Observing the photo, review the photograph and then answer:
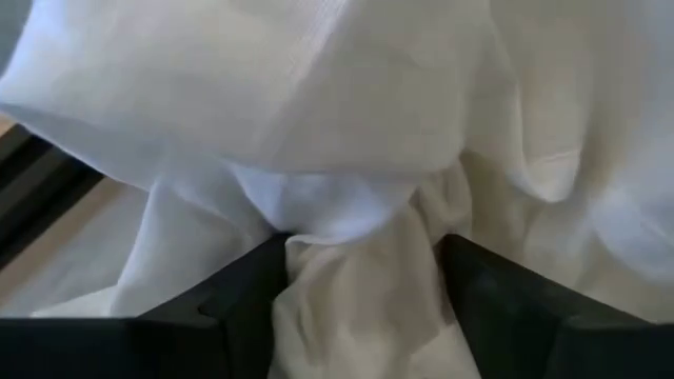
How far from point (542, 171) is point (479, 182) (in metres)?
0.02

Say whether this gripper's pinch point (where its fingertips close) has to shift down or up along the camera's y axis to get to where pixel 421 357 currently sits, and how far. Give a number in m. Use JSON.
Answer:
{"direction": "down", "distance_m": 0.026}

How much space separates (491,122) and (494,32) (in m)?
0.03

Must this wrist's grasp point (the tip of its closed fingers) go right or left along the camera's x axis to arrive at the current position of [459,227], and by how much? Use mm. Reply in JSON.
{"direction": "right", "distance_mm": 25}

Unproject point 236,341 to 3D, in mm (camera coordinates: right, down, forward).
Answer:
(-19, 27, 63)

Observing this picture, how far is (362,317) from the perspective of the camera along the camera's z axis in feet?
0.30

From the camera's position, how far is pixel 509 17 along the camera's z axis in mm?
102

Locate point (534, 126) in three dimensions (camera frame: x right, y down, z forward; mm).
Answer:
(59, -20, 102)

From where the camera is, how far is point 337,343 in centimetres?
8.9

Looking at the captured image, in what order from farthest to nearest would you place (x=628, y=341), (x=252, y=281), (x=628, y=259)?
(x=628, y=259), (x=252, y=281), (x=628, y=341)

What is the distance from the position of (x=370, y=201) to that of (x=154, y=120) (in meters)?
0.06

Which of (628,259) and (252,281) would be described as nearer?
(252,281)

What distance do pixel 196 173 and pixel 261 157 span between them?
2.3 cm

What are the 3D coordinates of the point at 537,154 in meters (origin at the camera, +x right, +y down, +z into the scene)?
(0.059, -0.012, 0.101)

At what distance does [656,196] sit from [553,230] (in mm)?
29

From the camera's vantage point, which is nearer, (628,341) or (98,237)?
(628,341)

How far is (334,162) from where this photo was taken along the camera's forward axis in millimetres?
88

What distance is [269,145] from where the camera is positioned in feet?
0.28

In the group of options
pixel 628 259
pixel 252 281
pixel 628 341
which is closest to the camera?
pixel 628 341

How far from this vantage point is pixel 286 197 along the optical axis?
94 mm

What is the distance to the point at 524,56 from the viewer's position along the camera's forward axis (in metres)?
0.10

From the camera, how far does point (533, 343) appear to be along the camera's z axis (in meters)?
0.07

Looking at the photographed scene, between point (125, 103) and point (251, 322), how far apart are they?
0.212ft

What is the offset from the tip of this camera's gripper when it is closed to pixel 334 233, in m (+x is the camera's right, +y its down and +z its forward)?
(-0.011, -0.008, -0.017)

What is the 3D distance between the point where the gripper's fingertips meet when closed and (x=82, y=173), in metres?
0.10

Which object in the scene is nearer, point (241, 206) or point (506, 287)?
point (506, 287)

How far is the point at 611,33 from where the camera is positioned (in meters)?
0.10
